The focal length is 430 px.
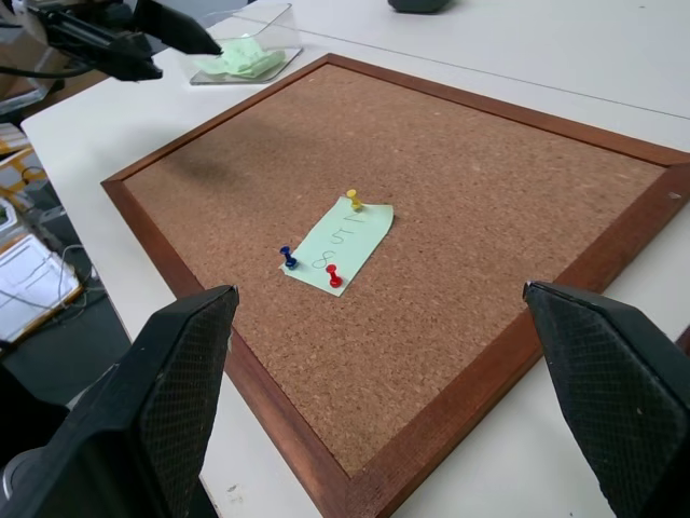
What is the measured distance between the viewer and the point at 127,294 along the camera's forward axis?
316 mm

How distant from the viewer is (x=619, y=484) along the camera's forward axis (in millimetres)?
68

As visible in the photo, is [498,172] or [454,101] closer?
[498,172]

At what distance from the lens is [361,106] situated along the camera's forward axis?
1.306 feet

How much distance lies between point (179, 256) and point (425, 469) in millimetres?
222

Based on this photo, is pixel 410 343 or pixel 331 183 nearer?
pixel 410 343

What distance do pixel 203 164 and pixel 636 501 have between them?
0.399 m

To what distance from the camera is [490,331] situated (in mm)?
211

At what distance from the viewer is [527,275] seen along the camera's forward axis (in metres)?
0.228

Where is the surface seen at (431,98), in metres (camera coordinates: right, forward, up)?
(0.083, 0.378, 0.143)

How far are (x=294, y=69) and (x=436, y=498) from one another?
51.1 centimetres

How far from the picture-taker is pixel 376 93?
0.410 meters

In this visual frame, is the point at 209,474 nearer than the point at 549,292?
No

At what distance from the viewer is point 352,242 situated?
10.87 inches

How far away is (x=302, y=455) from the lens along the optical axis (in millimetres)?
198

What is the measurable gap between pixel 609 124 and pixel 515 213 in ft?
0.451

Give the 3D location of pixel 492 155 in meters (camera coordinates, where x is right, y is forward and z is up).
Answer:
(0.110, 0.304, 0.074)

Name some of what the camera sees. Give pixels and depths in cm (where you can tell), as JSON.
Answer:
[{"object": "clear box", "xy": [245, 45]}, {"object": "note", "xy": [337, 245], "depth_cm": 27.8}]
